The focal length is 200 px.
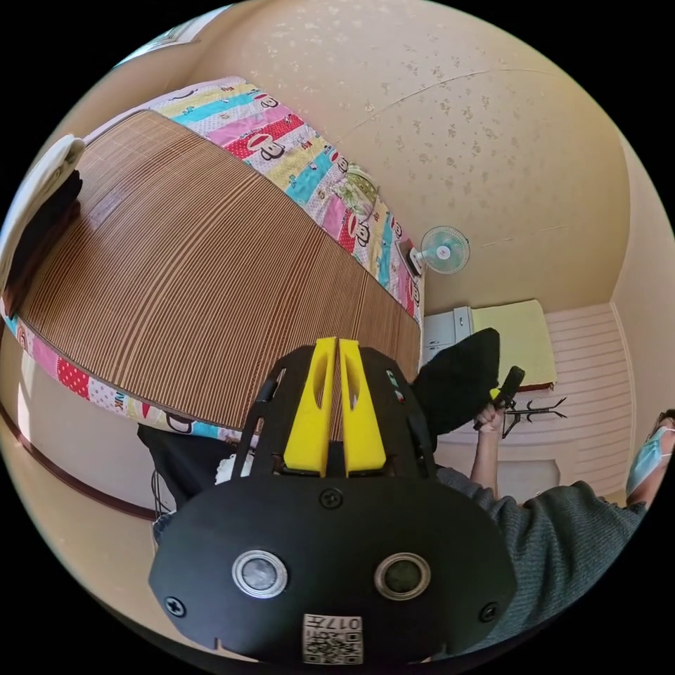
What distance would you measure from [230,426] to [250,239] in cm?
51.2

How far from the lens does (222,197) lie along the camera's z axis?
42.8 cm

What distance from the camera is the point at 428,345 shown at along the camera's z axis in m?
2.15

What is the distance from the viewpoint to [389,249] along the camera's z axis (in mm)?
1118

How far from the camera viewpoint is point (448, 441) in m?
1.97

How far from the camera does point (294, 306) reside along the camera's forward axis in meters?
0.59

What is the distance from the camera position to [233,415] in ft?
1.35

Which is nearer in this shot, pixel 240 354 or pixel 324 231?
pixel 240 354

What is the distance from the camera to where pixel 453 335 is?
195.0 centimetres

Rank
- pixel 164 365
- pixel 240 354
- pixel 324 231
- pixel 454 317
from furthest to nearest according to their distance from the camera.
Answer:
1. pixel 454 317
2. pixel 324 231
3. pixel 240 354
4. pixel 164 365

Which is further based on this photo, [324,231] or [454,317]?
[454,317]

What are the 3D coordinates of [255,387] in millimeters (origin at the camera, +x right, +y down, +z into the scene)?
(-218, 113, 465)

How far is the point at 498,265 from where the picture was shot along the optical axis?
139.6 cm

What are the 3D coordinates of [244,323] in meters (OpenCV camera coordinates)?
(-0.251, -0.049, 0.472)

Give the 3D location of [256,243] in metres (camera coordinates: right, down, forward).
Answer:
(-0.252, -0.294, 0.510)

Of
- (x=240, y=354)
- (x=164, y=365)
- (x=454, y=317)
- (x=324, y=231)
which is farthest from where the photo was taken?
(x=454, y=317)

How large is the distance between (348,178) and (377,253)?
47.5 centimetres

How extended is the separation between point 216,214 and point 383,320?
2.672 ft

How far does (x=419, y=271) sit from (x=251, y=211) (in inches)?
49.54

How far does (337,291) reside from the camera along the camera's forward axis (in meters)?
0.74

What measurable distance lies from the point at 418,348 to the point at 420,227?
3.133 ft

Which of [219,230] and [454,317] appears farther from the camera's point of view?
[454,317]

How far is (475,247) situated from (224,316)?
1.83 m
